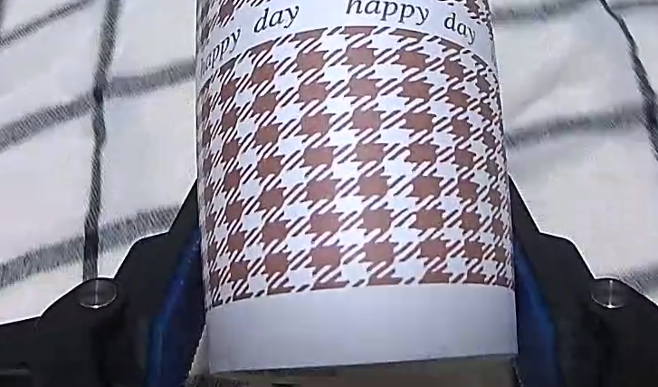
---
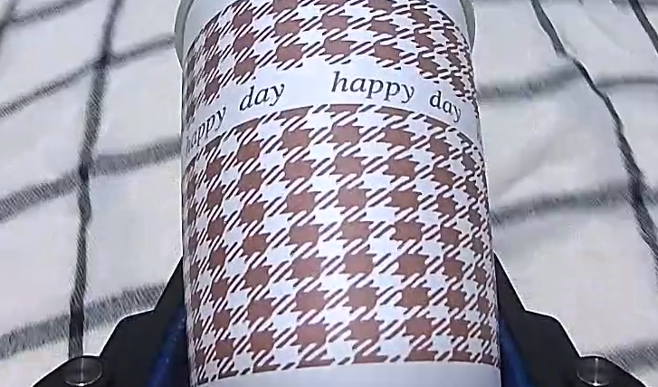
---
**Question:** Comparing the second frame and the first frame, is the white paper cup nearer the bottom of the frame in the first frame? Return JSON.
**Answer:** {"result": "no"}

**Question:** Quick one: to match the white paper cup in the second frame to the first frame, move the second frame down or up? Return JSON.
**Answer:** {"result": "up"}

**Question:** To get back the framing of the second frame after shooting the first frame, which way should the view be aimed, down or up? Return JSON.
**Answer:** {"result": "up"}

